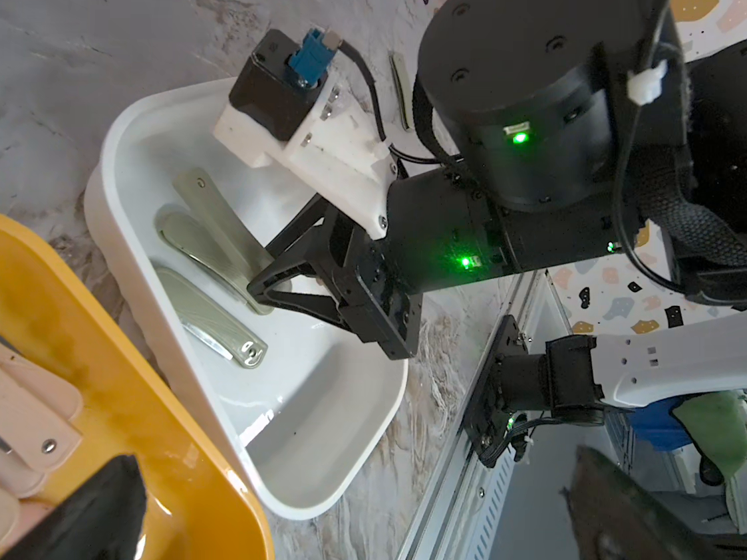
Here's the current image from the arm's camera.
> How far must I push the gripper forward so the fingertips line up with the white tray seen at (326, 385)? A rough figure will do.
Around 20 centimetres.
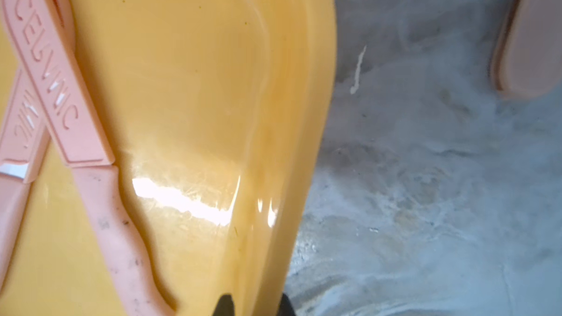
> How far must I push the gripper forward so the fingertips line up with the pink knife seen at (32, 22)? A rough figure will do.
Around 6 centimetres.
